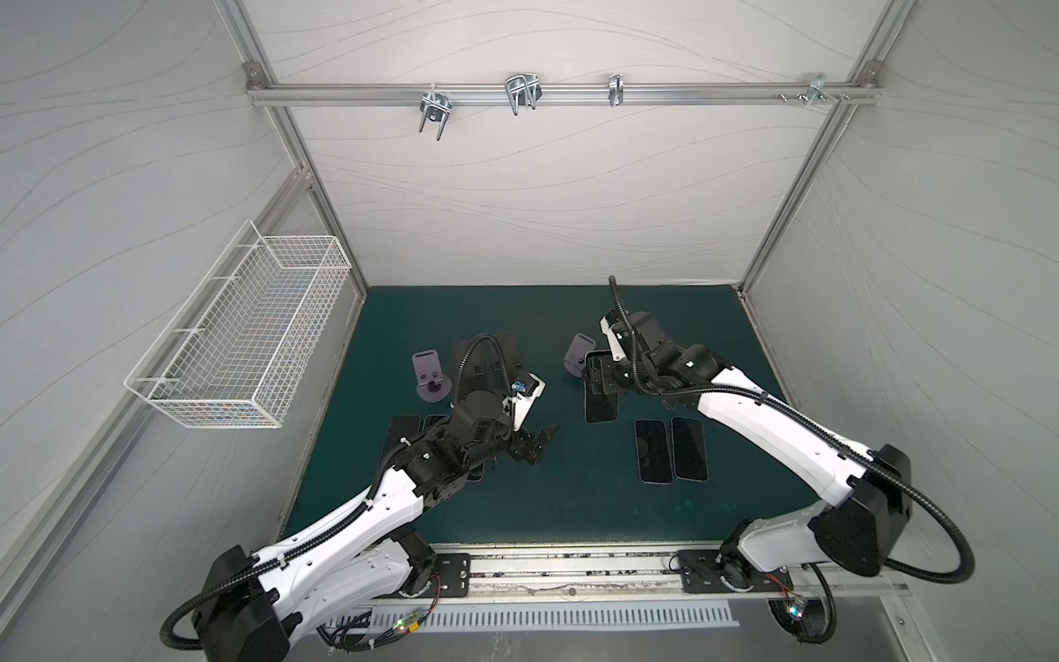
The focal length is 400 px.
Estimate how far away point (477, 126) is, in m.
0.88
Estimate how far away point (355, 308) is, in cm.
123.8
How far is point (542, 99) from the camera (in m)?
0.80
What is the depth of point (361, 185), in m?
1.00
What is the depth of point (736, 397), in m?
0.51
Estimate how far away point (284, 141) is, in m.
0.89
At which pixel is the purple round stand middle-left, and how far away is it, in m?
(432, 383), 0.975 m
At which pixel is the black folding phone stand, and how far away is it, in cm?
(466, 354), 96.0 cm
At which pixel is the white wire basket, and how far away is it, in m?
(241, 350), 0.698 m
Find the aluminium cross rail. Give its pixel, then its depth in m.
(846, 93), 0.807 m
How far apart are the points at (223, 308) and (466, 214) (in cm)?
58.4
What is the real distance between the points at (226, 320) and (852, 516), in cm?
92.3
